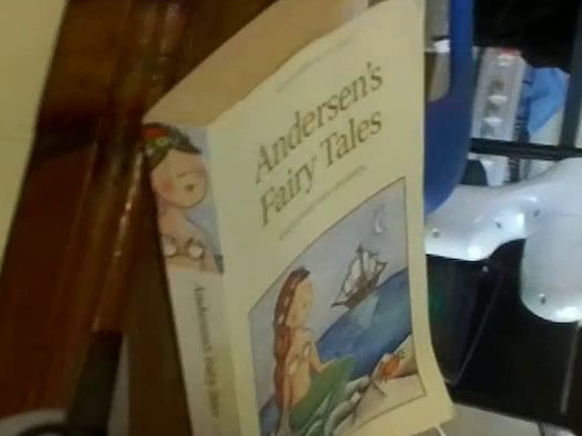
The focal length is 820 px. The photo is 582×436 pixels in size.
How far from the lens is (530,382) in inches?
58.94

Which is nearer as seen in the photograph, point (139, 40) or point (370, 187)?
point (139, 40)

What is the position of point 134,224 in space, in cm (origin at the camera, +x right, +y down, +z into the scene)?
(-4.7, 0.2, 24.4)

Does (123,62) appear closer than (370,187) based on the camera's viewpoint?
Yes

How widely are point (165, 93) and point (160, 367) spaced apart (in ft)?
0.301

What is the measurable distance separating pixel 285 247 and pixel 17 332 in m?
0.092

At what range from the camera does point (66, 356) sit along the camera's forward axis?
0.232 metres

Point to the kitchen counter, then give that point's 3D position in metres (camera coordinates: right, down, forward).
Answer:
(59, 222), at (-0.069, 0.001, 0.238)

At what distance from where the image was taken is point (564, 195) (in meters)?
1.164

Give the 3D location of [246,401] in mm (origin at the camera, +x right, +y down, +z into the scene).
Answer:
(-16, 65, 287)

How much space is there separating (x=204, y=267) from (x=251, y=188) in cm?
2.8

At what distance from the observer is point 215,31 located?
26.7 centimetres

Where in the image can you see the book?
[306, 289]

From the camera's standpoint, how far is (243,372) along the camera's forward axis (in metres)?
0.280

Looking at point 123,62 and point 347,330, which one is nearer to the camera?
point 123,62

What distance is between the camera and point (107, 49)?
24.4 cm

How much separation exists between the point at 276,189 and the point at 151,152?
0.142ft

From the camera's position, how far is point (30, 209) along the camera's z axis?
24.2 centimetres

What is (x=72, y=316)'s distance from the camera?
0.766ft
